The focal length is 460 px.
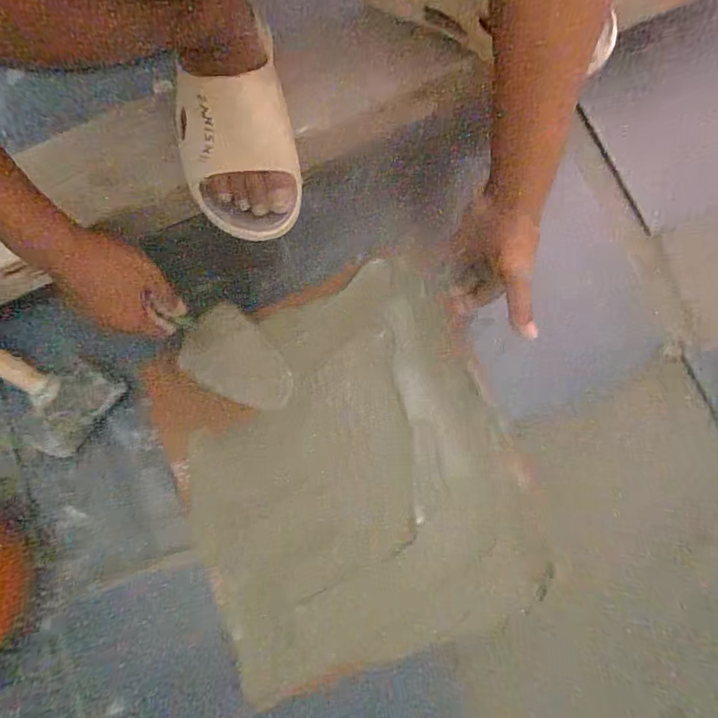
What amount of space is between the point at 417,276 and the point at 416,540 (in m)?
0.27

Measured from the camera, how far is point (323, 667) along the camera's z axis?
0.46 meters

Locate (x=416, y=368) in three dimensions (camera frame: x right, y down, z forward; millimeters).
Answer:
(58, 9, 481)

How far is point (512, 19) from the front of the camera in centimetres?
36.3

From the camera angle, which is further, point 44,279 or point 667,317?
point 667,317

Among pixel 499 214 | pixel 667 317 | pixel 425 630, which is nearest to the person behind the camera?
pixel 499 214

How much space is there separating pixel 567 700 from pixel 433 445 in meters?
0.34

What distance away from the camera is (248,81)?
14.99 inches

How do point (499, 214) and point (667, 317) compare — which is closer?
point (499, 214)

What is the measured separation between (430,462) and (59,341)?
407 mm

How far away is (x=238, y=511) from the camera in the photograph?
19.72 inches

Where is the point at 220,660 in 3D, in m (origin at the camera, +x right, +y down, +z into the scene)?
(-0.144, 0.310, 0.472)

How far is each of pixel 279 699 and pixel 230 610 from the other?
94 mm

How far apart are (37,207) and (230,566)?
388mm

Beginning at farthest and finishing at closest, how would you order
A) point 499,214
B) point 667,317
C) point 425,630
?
point 667,317, point 425,630, point 499,214

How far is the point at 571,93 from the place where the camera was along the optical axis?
350 mm

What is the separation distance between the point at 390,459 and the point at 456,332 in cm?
14.8

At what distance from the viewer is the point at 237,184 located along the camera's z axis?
408 millimetres

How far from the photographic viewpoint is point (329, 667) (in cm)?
46.2

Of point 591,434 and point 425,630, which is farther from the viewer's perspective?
point 591,434

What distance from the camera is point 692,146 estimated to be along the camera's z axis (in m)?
0.63

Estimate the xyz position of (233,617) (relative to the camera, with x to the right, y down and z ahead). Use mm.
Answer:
(-132, 270, 479)

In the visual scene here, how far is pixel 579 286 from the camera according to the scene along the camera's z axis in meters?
0.62
